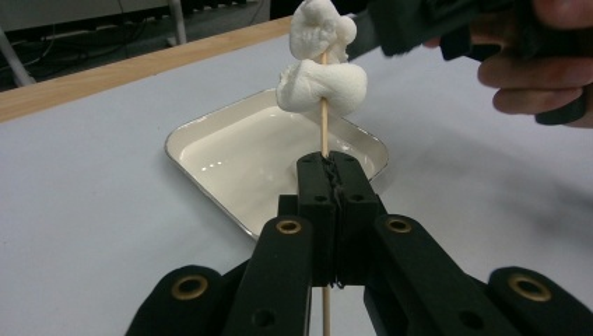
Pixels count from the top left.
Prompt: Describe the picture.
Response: A black gripper holds a thin wooden stick with soft white pieces on it above a table with a shallow white tray, while a hand holds a dark tool near the top of the stick.

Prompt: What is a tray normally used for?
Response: Holding or carrying items

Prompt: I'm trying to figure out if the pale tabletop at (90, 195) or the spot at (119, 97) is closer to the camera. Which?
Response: The pale tabletop at (90, 195).

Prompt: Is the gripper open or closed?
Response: The gripper is closed around a thin wooden stick.

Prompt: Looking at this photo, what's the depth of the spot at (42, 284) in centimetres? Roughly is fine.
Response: Roughly 18 centimetres.

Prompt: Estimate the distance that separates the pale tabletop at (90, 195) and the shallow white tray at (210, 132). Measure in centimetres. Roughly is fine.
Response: Roughly 11 centimetres.

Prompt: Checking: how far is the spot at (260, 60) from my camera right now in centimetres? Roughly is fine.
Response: Roughly 41 centimetres.

